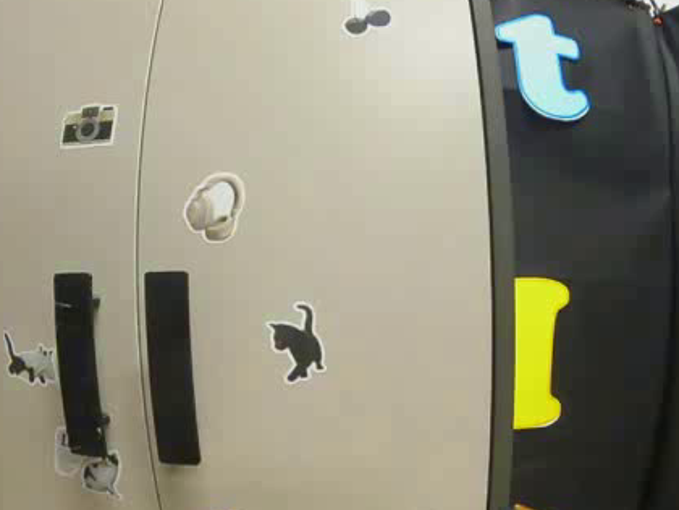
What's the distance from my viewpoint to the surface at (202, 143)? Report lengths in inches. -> Close to 14.4 inches.
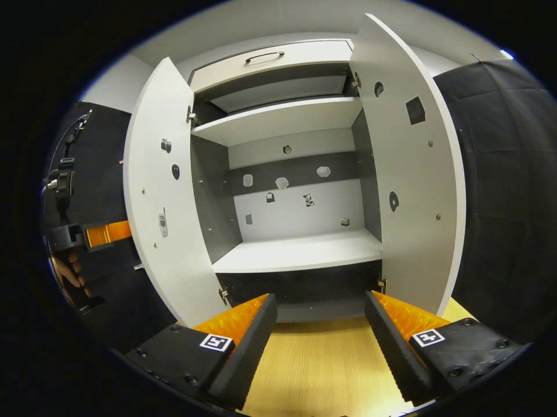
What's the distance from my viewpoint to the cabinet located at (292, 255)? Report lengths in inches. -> Close to 14.6 inches.
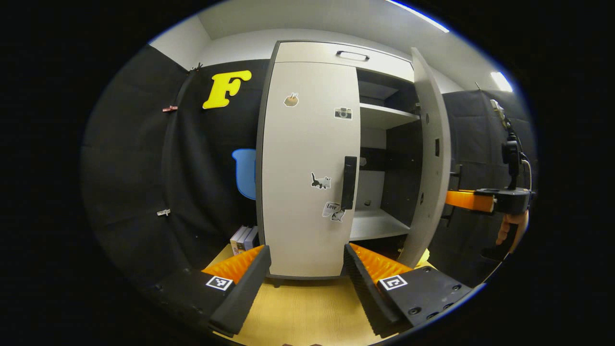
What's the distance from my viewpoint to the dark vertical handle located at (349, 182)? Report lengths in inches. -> Close to 14.3 inches.
